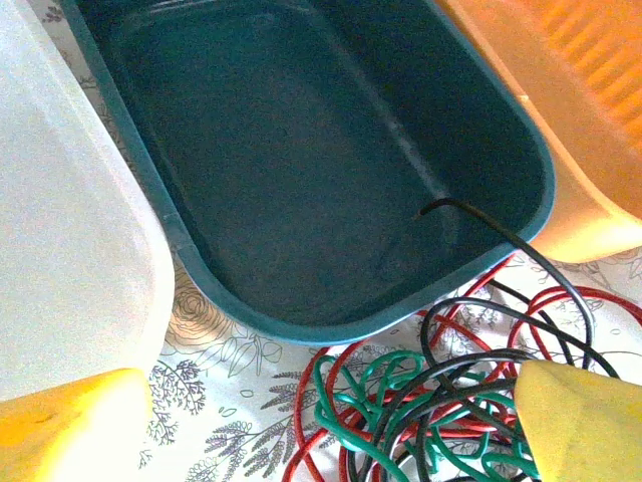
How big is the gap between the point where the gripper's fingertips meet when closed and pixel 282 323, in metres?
0.03

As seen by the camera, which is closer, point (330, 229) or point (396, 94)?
point (330, 229)

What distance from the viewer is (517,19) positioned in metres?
0.31

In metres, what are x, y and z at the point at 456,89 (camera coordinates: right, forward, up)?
(0.069, 0.203, 0.079)

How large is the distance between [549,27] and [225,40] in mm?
256

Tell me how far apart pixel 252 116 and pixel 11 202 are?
0.12 metres

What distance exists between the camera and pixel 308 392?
17.5 cm

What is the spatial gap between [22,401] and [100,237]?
0.386 ft

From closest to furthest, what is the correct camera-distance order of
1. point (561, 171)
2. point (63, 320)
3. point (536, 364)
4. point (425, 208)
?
point (536, 364), point (63, 320), point (561, 171), point (425, 208)

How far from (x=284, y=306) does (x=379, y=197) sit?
3.29 inches

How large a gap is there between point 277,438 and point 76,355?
0.295 ft

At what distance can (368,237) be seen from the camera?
0.689 ft

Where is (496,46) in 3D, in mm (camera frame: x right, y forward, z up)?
(132, 298, 150)

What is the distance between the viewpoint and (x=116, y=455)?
0.08 m

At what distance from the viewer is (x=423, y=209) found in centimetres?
22.1

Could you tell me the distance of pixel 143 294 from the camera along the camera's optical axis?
0.557 ft

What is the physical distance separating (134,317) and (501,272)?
0.626 feet

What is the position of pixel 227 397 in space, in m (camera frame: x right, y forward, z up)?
(-0.042, 0.167, -0.067)

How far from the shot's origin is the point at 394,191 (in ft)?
0.74

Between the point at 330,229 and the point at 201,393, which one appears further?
the point at 330,229

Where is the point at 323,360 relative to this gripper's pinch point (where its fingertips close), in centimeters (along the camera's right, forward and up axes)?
(-0.2, 8.3, -2.0)

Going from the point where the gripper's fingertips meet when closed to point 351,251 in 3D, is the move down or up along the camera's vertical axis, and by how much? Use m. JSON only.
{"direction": "up", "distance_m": 0.029}

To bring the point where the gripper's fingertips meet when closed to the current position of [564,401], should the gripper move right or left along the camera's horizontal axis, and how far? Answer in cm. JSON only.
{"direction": "right", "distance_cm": 4.5}

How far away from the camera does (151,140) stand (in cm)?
20.5

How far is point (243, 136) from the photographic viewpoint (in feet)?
0.72

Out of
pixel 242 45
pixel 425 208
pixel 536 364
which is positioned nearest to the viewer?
pixel 536 364
